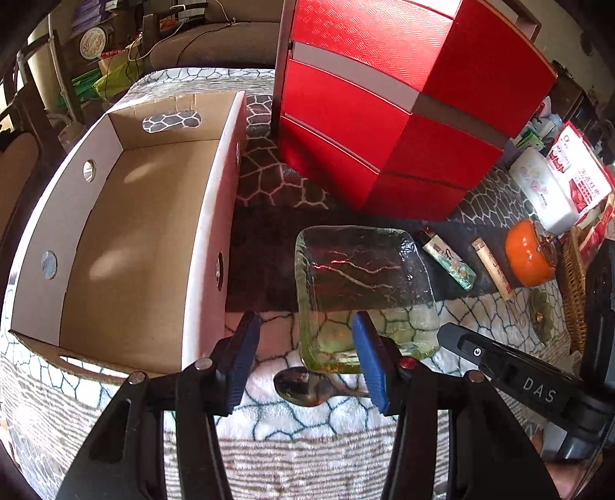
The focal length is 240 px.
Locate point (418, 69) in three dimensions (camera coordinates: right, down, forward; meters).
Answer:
(0.065, -0.109, 0.093)

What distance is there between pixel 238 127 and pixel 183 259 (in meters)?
0.120

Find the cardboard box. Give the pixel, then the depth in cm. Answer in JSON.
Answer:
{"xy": [127, 215], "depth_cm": 17.9}

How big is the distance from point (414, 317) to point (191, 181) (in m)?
0.240

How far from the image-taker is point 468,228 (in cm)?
24.2

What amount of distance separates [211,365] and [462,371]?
0.675 ft

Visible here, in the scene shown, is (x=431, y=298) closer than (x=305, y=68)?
No

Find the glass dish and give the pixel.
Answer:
(361, 285)

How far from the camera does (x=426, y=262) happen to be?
20.7 centimetres

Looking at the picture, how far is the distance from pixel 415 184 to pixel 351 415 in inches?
7.48

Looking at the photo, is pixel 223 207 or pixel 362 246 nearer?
pixel 223 207

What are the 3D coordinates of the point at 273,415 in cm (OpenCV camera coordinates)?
(-2.2, 10.6, 13.3)

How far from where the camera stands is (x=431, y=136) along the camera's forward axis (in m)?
0.135

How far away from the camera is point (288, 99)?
0.175m

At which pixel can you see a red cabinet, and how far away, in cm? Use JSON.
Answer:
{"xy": [392, 104], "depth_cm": 12.3}

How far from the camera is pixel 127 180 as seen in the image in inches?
7.75

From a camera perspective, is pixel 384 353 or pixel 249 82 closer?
pixel 384 353

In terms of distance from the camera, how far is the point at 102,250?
0.159 m

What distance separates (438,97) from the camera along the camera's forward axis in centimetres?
10.6

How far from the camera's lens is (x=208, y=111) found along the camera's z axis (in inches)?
8.00

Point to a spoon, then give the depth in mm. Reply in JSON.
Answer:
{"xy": [308, 387], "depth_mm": 133}
